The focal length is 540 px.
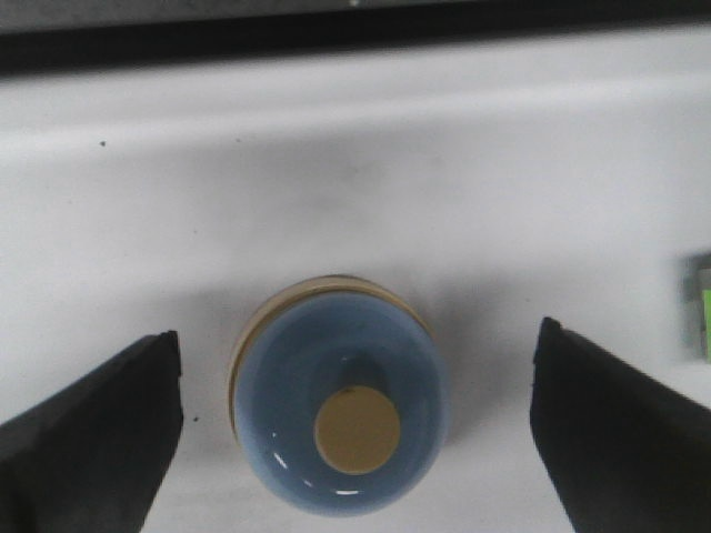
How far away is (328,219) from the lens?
0.560 ft

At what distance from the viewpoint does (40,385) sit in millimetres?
157

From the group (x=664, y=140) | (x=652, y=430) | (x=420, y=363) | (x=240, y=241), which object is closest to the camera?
(x=652, y=430)

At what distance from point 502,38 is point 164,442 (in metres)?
0.155

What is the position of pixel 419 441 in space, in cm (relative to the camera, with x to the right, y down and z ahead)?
(1.6, 5.2, 14.1)

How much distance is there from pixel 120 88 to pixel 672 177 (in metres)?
0.181

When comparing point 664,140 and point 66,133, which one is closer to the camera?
point 66,133

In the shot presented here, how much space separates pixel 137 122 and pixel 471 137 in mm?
103

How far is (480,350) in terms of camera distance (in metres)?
0.179

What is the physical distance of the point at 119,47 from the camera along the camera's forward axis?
6.27 inches

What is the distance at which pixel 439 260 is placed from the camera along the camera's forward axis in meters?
0.177

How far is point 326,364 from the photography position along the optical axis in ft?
0.451

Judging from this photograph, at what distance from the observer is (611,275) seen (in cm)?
18.6

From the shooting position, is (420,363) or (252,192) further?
(252,192)

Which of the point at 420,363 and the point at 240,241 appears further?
the point at 240,241

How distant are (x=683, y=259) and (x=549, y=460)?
0.398ft

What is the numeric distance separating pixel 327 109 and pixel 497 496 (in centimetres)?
13.7

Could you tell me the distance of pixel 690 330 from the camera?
0.191 m

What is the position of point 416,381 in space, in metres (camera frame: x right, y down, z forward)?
(0.016, 0.036, 0.142)

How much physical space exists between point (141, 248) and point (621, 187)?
15.7cm

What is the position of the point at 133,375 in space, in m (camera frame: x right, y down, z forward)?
(-0.037, 0.022, 0.091)

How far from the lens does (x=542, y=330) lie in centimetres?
11.1

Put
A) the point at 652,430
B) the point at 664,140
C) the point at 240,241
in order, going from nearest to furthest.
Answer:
the point at 652,430, the point at 240,241, the point at 664,140
